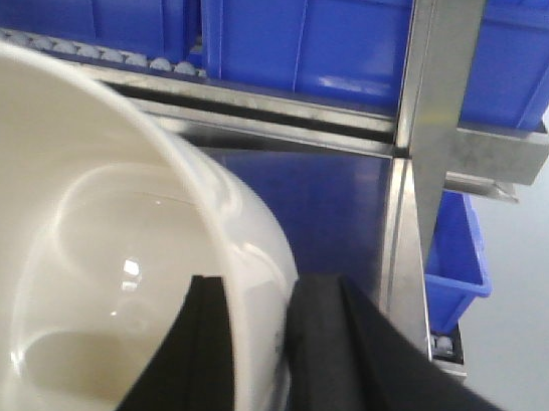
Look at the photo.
Input: Guess how far the roller-railed steel shelf level @ <79, 48> is from the lens.
Options: 17.7 inches | 11.7 inches | 26.6 inches | 40.2 inches
Output: 26.6 inches
Input: What depth does the camera see the white bin @ <69, 251> at?
Options: 6.8 inches | 3.9 inches
Output: 6.8 inches
Input: Kindly provide the distance between the white bin @ <69, 251> and the point at <214, 358>.
Options: 4.2 inches | 2.0 inches
Output: 4.2 inches
Input: Along the viewing direction, how far away is the point at <214, 358>?
Options: 7.4 inches | 34.9 inches | 16.1 inches | 3.4 inches
Output: 3.4 inches
Input: Kindly provide the distance between the roller-railed steel shelf level @ <79, 48> and the point at <18, 277>.
Options: 23.3 inches | 43.6 inches | 12.5 inches | 81.5 inches
Output: 23.3 inches
Input: Give me the depth of the point at <364, 3>.
Options: 21.1 inches | 13.4 inches | 33.4 inches
Output: 21.1 inches
Input: What's the straight distance from the point at <296, 133> over to the point at <56, 166>?
Options: 27.4 inches | 18.6 inches
Output: 18.6 inches
Input: Of the point at <296, 133> and the point at <56, 166>, which has the smaller depth?
Options: the point at <56, 166> | the point at <296, 133>
Output: the point at <56, 166>
